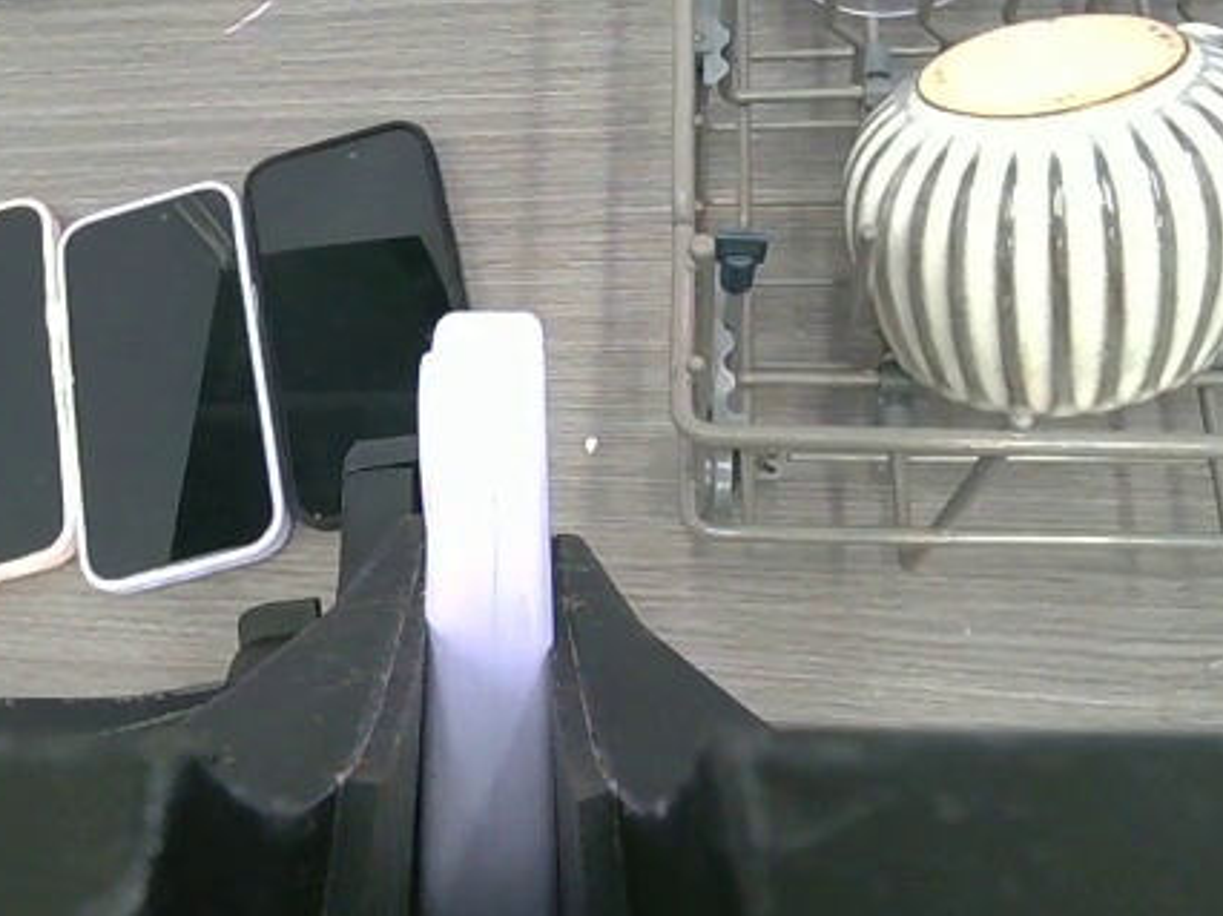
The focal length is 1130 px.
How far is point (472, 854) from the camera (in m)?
0.098
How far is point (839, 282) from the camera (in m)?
0.387
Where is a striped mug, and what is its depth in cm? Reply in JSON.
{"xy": [1063, 202], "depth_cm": 24.1}
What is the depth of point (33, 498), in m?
0.395
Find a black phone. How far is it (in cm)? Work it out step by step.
Pixel: (360, 277)
Endpoints: (264, 341), (460, 309)
Apparent size = sqrt((460 - 264)^2 + (341 - 309)^2) = 199 px
Actual size ≈ 7.1 cm
Depth = focal length * actual size / apparent size = 1130 * 7.1 / 199 = 40.3 cm
